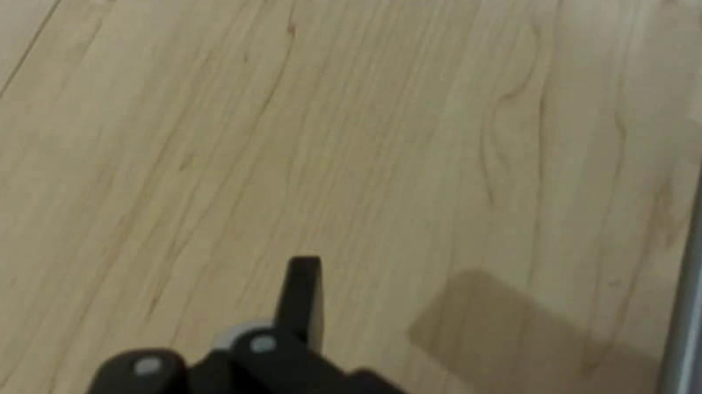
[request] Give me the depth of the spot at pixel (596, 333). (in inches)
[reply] 6.2 inches or so.
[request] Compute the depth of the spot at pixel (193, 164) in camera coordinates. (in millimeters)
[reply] About 253 millimeters.
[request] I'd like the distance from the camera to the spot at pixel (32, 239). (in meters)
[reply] Estimated at 0.275 meters.
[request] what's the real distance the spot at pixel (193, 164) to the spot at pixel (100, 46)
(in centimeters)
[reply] My estimate is 11.2 centimeters.
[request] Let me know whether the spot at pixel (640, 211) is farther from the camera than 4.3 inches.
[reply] Yes
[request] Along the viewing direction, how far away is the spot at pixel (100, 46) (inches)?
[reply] About 12.8 inches from the camera.
